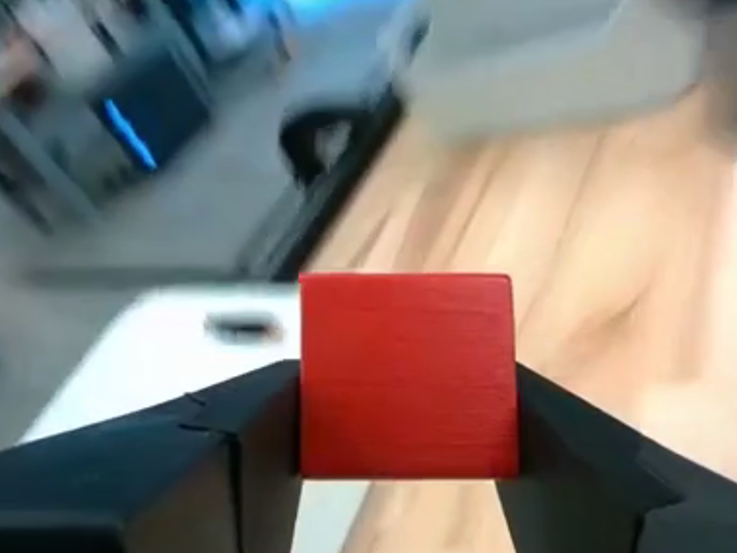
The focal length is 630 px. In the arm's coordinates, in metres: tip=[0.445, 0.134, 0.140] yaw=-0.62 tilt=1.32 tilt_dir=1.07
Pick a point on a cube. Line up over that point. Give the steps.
Cube: pixel (408, 377)
Going straight down, the gripper lands at: (394, 392)
Error right in the picture ≈ 0.007 m
Error up in the picture ≈ -0.012 m (measured parallel to the ground, though from here the point appears above the landing spot)
Picture right, in the arm's axes = (cos(yaw), sin(yaw)) = (cos(-0.62), sin(-0.62)) = (0.814, -0.581)
Picture up, in the arm's axes = (-sin(yaw), cos(yaw)) = (0.581, 0.814)
Move = error right × picture right + error up × picture up = 0.007 × (0.814, -0.581) + (-0.012) × (0.581, 0.814) = (-0.001, -0.014) m
New position = tip + move = (0.445, 0.134) + (-0.001, -0.014) = (0.444, 0.120) m
Length of the move = √((-0.001)² + (-0.014)²) = 0.014 m
Lined up before moving (within 0.02 m)? 0.014 < 0.02, so yes
